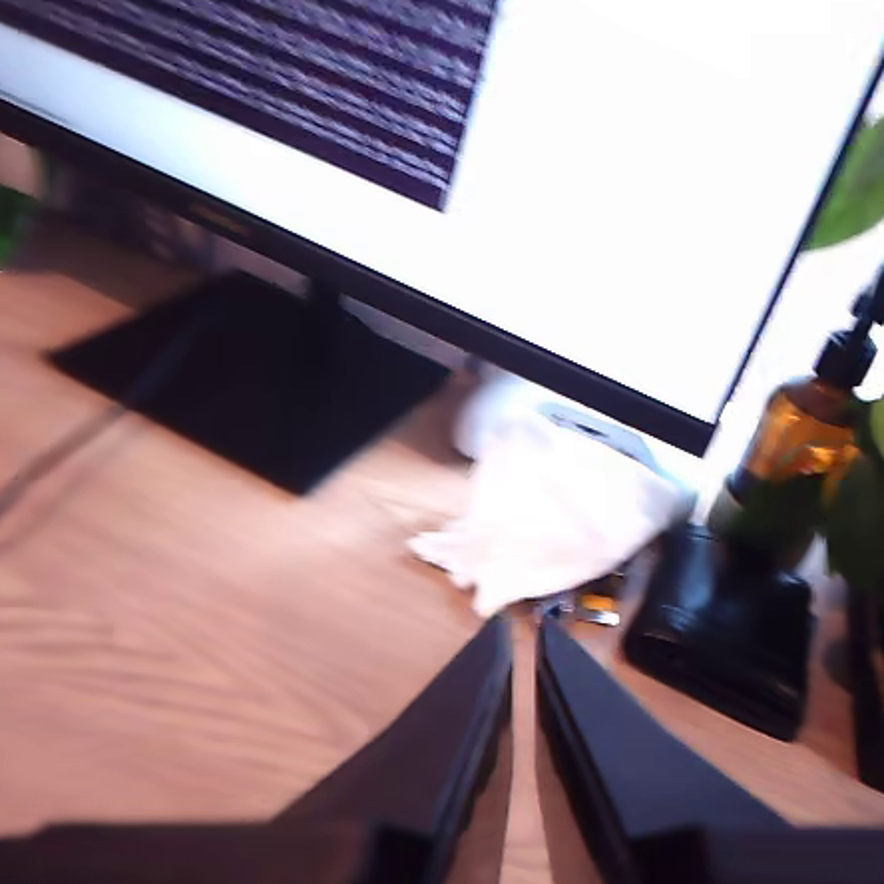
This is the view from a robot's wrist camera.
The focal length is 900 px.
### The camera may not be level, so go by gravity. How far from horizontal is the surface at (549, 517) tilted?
45°

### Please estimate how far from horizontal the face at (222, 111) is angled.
88°

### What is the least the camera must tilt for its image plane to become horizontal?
54°

